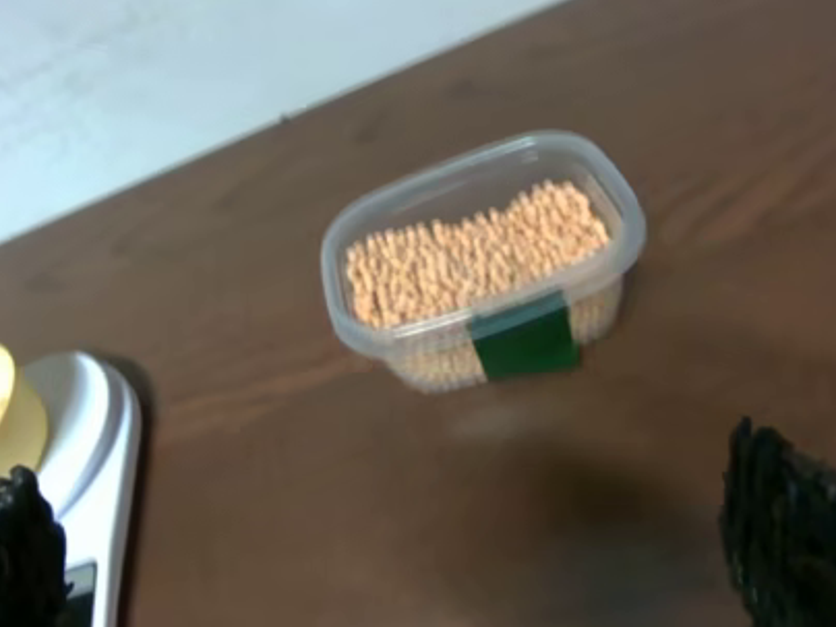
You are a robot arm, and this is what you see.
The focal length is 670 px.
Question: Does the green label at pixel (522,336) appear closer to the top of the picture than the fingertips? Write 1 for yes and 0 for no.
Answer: 1

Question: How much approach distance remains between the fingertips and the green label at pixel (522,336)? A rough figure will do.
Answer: Around 21 cm

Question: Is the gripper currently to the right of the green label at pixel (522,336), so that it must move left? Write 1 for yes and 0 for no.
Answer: 0

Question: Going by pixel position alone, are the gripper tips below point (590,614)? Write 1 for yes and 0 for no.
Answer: 0

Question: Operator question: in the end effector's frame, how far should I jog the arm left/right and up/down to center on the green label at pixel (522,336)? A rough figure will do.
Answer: Right 7 cm; down 9 cm

